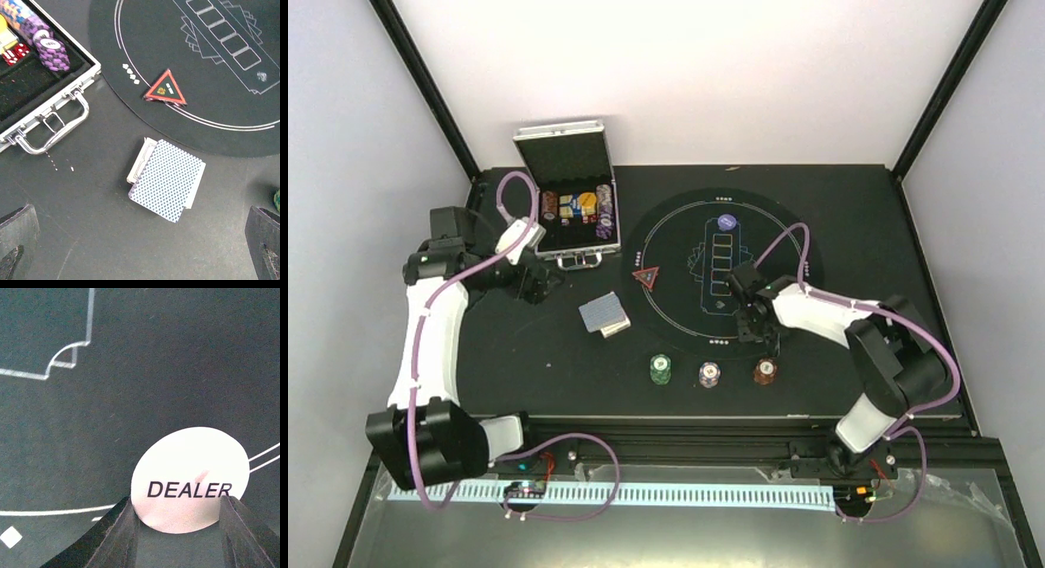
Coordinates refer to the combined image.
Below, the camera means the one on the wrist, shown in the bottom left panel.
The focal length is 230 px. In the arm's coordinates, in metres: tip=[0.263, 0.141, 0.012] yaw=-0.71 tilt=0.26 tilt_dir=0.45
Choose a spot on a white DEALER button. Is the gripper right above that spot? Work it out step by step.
White DEALER button: at (190, 477)
Spot straight below the gripper: (179, 508)
Offset right in the picture ≈ 0.004 m
Offset up in the picture ≈ 0.015 m
Picture right, in the arm's axes = (cos(yaw), sin(yaw)) = (cos(-0.71), sin(-0.71)) = (0.758, -0.652)
Picture up, in the arm's axes = (-sin(yaw), cos(yaw)) = (0.652, 0.758)
Move = offset right * picture right + offset up * picture up = 0.004 * (0.758, -0.652) + 0.015 * (0.652, 0.758) = (0.013, 0.009) m
Target = tip + move = (0.263, 0.141) + (0.013, 0.009) = (0.276, 0.150) m
Length of the move = sqrt(0.013^2 + 0.009^2) = 0.016 m
Lined up (within 0.02 m)? 0.016 < 0.02, so yes
